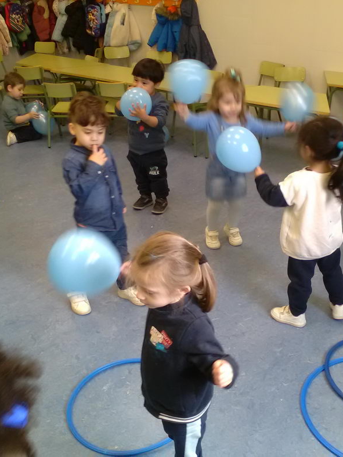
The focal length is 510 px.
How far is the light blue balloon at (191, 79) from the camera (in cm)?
313.3
